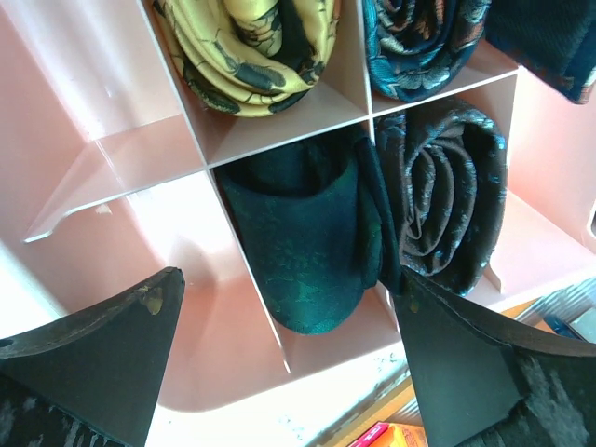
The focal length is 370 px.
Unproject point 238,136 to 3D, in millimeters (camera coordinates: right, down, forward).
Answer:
(-21, -30, 125)

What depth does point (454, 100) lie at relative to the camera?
0.14 m

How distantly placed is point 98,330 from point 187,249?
0.437 feet

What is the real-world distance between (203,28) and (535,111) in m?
0.19

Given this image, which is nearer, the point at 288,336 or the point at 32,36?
the point at 32,36

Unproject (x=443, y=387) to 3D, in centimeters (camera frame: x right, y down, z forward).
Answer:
(3.8, 4.3, 9.7)

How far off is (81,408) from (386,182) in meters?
0.12

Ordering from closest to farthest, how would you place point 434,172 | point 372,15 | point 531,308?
point 372,15, point 434,172, point 531,308

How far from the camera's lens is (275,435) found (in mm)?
372

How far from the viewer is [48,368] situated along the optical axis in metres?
0.07

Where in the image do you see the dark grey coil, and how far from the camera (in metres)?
(447,196), 0.174 metres

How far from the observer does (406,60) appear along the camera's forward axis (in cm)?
11.9

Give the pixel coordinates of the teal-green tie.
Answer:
(304,242)

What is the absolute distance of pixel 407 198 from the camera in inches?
5.59

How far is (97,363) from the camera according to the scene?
8.6 cm

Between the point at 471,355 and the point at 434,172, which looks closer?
the point at 471,355

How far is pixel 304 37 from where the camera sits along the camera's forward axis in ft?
0.35

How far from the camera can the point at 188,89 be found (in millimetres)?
117

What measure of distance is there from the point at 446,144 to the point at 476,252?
6.3cm
